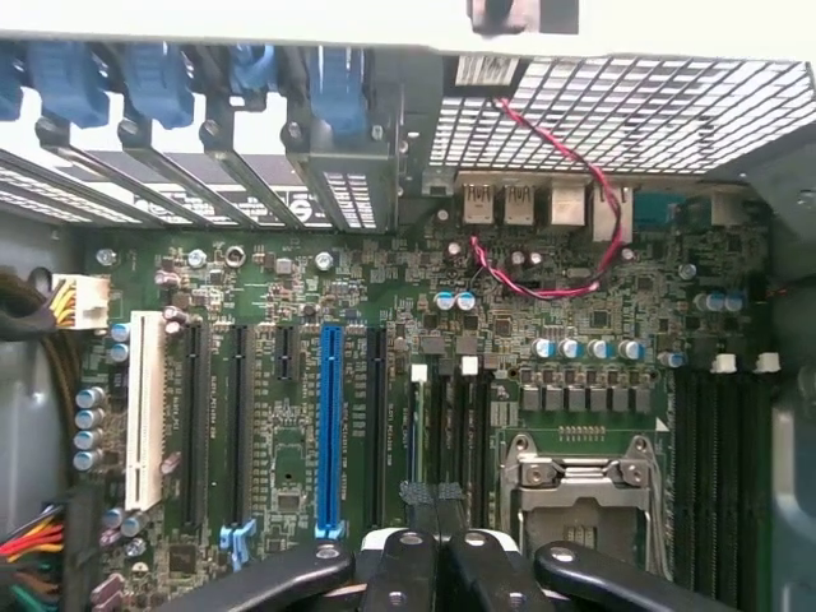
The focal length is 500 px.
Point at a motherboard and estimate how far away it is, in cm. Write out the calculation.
Location: (321, 372)
Edges: (83, 418), (676, 380)
Size in the image = √((676 − 83)² + (418 − 380)²) = 594 px
Actual size ≈ 27.1 cm
Depth = focal length × actual size ÷ size in the image = 500 × 27.1 ÷ 594 = 22.8 cm
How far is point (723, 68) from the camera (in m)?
0.12
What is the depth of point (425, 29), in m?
0.08
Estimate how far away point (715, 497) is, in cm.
23.4
